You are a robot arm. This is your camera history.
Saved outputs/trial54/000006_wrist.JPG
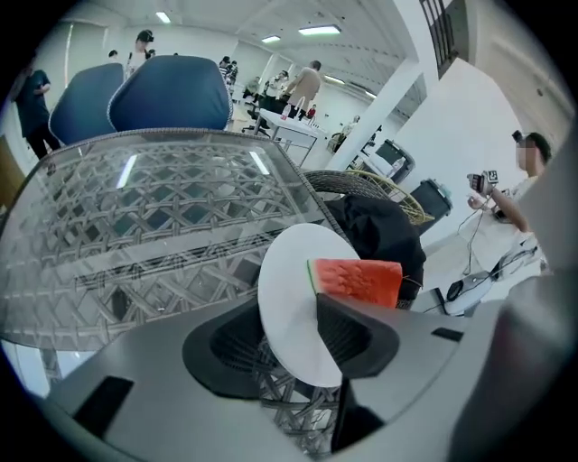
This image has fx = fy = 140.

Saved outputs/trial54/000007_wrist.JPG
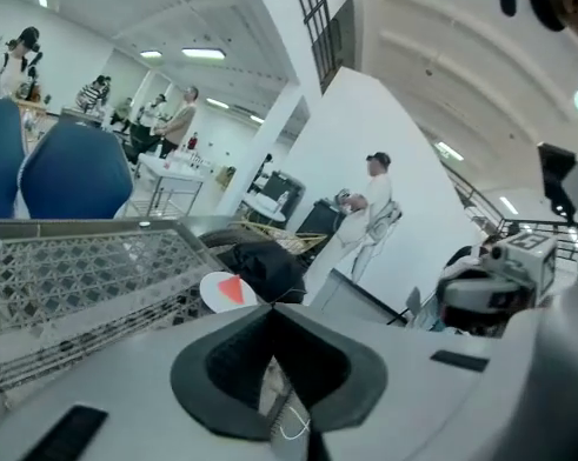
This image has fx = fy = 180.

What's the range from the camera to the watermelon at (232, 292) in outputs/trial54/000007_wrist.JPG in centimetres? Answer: 43.0 cm or so.
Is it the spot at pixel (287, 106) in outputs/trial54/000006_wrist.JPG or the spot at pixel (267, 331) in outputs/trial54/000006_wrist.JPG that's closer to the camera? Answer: The spot at pixel (267, 331) in outputs/trial54/000006_wrist.JPG.
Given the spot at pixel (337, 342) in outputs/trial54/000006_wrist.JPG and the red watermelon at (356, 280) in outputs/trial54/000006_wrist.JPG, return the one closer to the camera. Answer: Closer: the spot at pixel (337, 342) in outputs/trial54/000006_wrist.JPG
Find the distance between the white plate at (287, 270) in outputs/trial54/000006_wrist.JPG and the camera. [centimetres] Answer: Approximately 10.8 cm.
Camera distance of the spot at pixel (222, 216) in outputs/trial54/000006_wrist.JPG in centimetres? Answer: Around 15.3 cm.
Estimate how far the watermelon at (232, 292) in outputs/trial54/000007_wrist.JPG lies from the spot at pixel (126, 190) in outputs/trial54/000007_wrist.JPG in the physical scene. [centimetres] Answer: roughly 64.1 cm
